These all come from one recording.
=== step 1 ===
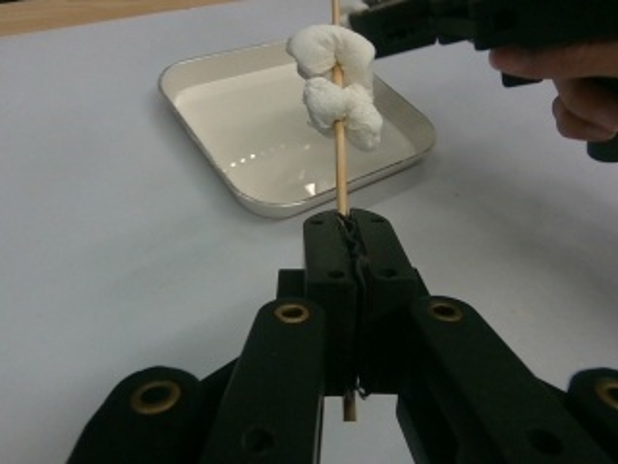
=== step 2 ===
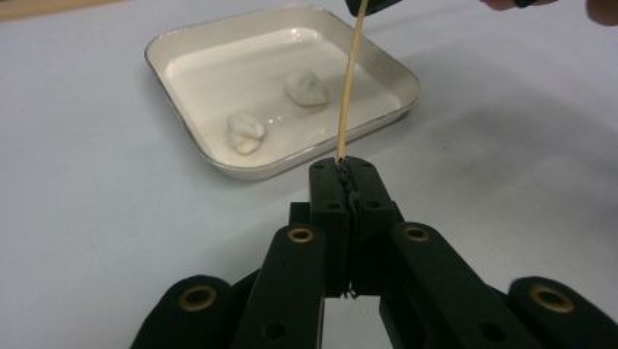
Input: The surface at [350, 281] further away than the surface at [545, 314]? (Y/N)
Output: Y
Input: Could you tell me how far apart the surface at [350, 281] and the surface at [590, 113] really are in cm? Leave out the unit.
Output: 25.8
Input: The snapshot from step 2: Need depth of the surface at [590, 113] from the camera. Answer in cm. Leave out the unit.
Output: 23.2
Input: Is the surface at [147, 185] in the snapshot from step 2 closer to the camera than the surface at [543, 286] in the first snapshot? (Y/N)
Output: Y
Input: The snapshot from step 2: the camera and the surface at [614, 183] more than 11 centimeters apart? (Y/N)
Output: Y
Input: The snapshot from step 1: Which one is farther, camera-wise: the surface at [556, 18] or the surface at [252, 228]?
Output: surface at [252, 228]
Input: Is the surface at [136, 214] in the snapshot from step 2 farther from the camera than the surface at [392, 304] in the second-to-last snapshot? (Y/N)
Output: Y
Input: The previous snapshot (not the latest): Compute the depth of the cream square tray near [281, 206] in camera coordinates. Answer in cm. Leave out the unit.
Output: 22.5
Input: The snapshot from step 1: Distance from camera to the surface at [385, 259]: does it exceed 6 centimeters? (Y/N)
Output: Y
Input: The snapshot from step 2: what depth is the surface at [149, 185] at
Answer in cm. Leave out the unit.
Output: 17.0
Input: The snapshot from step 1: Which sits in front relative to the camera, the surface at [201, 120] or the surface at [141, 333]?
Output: surface at [141, 333]
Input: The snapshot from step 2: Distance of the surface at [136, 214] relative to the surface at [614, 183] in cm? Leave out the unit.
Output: 27.4
